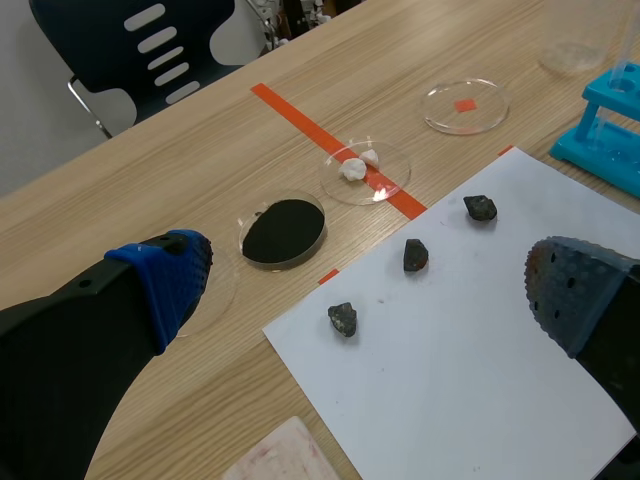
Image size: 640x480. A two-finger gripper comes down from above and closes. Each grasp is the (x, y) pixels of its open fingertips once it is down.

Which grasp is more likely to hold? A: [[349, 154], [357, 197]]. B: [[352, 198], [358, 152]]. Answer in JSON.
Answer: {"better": "A", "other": "blocked"}

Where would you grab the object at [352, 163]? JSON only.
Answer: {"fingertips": [[335, 175], [372, 173]]}

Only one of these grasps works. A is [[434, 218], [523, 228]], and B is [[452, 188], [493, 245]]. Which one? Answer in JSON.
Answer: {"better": "B", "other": "slips"}

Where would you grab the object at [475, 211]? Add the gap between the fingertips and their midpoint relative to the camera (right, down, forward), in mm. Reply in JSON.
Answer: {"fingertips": [[449, 208], [509, 217]], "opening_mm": 50, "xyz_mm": [134, -30, 340]}

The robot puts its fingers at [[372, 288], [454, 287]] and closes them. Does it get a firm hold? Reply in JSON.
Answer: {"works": false, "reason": "misses"}

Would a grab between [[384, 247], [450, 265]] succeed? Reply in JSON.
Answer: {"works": true}

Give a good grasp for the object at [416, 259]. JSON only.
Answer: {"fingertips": [[391, 258], [441, 258]]}

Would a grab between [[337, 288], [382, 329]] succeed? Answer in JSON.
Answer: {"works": false, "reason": "slips"}

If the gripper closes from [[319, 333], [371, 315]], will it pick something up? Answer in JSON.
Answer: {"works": true}

